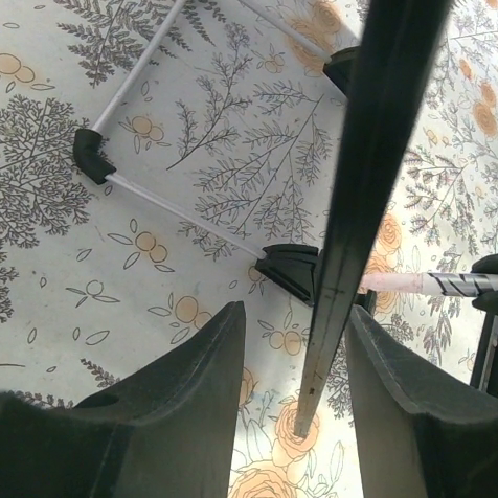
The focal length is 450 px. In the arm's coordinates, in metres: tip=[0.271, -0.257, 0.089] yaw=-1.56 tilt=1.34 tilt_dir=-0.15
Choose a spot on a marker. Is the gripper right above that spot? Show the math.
Marker: pixel (450, 285)
Spot straight below the gripper: (201, 352)
Error right in the picture ~ 0.069 m
Error up in the picture ~ 0.022 m
Picture right, in the arm's axes = (cos(yaw), sin(yaw)) = (cos(-1.56), sin(-1.56)) = (0.011, -1.000)
Picture up, in the arm's axes = (-sin(yaw), cos(yaw)) = (1.000, 0.011)
Move = error right * picture right + error up * picture up = 0.069 * (0.011, -1.000) + 0.022 * (1.000, 0.011) = (0.023, -0.069) m
New position = tip + move = (0.271, -0.257) + (0.023, -0.069) = (0.294, -0.326) m
Length of the move = sqrt(0.023**2 + (-0.069)**2) = 0.073 m
Lined up (within 0.02 m)? 0.073 >= 0.02, so no
